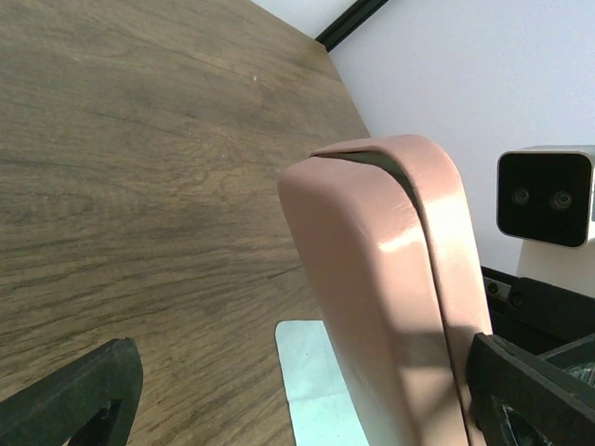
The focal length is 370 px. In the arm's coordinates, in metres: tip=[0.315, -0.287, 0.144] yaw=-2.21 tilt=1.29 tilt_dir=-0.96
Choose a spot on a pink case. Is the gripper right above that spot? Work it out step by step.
Pink case: pixel (391, 267)
Spot straight below the gripper: (303, 358)
Gap right in the image ≈ -0.008 m (measured in the arm's xy plane; from this camera angle, the point appears right of the landing spot)
Gap up in the image ≈ 0.010 m
Image right, in the arm's axes = (cos(yaw), sin(yaw)) = (cos(-2.21), sin(-2.21)) = (-0.597, -0.803)
Image up, in the arm's axes = (-sin(yaw), cos(yaw)) = (0.803, -0.597)
Move = gap right × image right + gap up × image up = -0.008 × (-0.597, -0.803) + 0.010 × (0.803, -0.597) = (0.013, 0.000) m
Target = tip + move = (0.315, -0.287) + (0.013, 0.000) = (0.328, -0.287) m
Distance to move = √(0.013² + 0.000²) = 0.013 m
Lined up (within 0.02 m)? 0.013 < 0.02, so yes
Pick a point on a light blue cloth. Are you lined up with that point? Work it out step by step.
Light blue cloth: pixel (325, 420)
Spot straight below the gripper: (303, 358)
Gap right in the image ≈ 0.168 m
Gap up in the image ≈ 0.032 m (measured in the arm's xy plane; from this camera angle, the point appears below the landing spot)
Image right, in the arm's axes = (cos(yaw), sin(yaw)) = (cos(-2.21), sin(-2.21)) = (-0.597, -0.803)
Image up, in the arm's axes = (-sin(yaw), cos(yaw)) = (0.803, -0.597)
Move = gap right × image right + gap up × image up = 0.168 × (-0.597, -0.803) + 0.032 × (0.803, -0.597) = (-0.075, -0.154) m
Target = tip + move = (0.315, -0.287) + (-0.075, -0.154) = (0.240, -0.441) m
Distance to move = √((-0.075)² + (-0.154)²) = 0.171 m
Lined up (within 0.02 m)? 0.171 ≥ 0.02, so no
